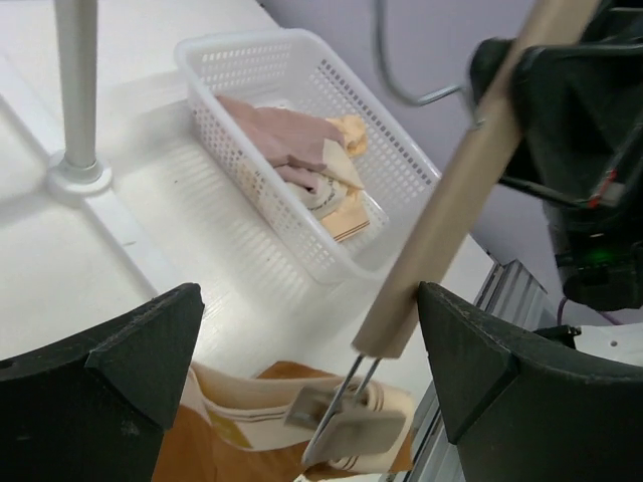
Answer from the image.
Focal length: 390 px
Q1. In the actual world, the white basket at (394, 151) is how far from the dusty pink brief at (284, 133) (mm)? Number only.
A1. 163

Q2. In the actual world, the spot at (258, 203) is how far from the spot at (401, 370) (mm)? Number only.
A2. 275

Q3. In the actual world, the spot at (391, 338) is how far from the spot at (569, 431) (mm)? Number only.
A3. 96

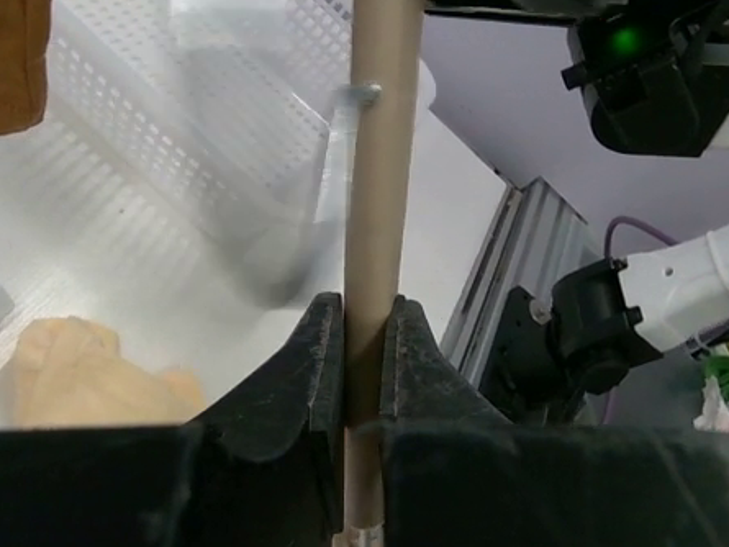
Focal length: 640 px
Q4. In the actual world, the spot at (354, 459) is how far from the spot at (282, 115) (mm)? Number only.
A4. 491

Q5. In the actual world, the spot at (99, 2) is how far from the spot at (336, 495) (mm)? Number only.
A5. 528

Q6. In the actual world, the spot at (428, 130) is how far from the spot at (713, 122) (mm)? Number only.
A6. 441

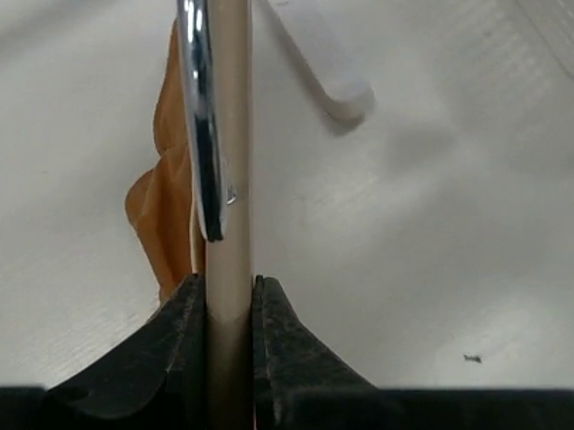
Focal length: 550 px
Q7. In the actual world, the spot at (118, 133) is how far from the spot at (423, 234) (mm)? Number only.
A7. 229

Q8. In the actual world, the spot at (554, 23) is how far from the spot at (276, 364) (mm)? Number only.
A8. 389

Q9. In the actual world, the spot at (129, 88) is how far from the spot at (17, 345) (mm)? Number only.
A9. 197

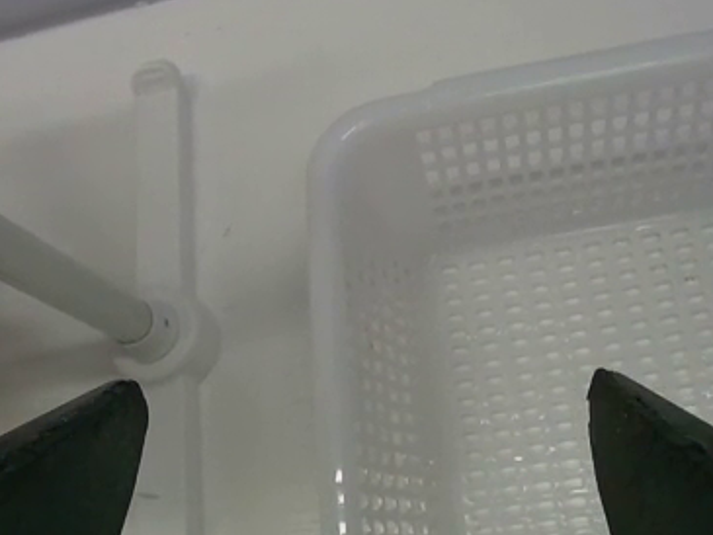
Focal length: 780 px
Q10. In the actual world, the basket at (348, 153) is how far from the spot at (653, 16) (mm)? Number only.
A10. 237

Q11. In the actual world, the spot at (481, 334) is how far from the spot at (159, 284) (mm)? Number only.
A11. 187

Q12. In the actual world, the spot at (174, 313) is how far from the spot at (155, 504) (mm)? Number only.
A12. 102

